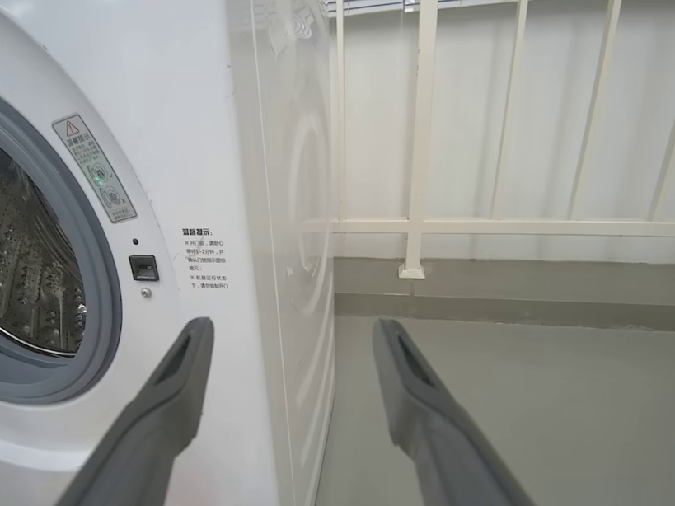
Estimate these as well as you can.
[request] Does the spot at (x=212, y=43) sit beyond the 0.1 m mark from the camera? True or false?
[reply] True
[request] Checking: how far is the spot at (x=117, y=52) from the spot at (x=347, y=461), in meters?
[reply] It's about 0.676 m.
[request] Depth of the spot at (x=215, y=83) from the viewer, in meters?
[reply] Somewhere near 0.235 m.
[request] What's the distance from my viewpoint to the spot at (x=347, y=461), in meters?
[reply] The depth is 0.688 m.
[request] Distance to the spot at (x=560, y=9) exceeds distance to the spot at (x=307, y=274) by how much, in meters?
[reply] That's about 0.549 m.
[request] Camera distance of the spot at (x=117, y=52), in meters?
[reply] Depth: 0.231 m.
